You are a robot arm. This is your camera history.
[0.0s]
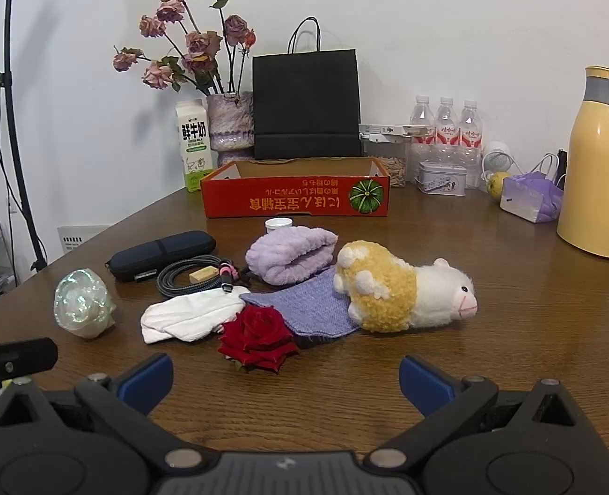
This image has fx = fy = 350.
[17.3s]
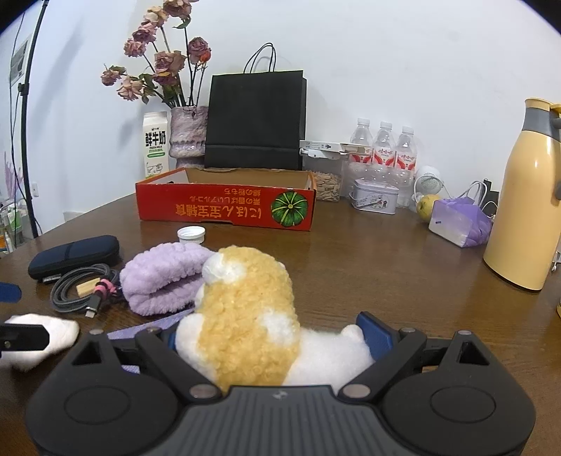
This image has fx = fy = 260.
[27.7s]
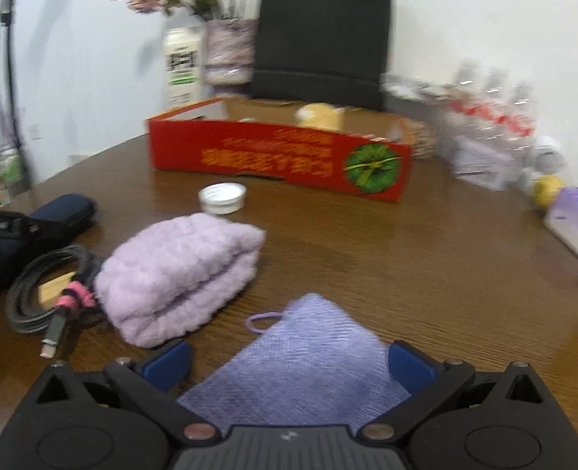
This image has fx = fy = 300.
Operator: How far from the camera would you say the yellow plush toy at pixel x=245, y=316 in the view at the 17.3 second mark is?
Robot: 100mm
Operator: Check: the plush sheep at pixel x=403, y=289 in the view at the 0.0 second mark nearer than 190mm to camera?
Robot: No
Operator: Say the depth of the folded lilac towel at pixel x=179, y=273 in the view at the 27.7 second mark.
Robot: 144mm
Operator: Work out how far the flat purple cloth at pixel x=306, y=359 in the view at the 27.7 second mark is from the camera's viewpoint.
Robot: 142mm
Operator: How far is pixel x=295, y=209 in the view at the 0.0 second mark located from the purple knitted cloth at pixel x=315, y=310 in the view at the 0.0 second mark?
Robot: 298mm
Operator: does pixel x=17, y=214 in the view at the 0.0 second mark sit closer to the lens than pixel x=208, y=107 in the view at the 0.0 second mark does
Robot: No
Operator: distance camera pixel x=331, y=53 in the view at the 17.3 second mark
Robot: 552mm
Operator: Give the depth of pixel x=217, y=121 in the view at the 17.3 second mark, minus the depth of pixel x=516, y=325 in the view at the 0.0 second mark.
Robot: 315mm
